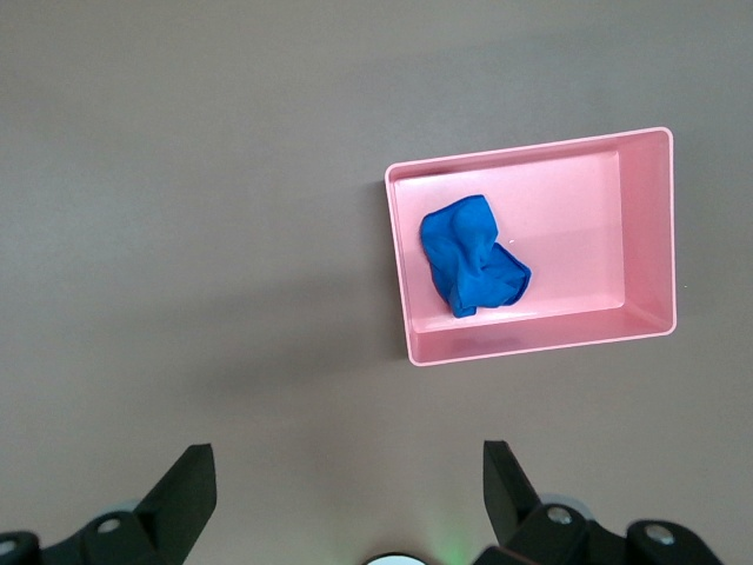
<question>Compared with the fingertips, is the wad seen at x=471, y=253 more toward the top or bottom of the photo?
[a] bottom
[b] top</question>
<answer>b</answer>
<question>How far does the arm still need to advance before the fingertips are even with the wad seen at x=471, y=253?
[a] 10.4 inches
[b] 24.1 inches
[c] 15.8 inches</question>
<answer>c</answer>
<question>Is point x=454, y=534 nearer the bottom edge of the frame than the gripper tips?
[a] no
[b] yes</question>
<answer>b</answer>
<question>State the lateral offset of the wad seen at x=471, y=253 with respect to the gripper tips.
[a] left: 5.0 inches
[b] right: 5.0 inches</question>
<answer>b</answer>
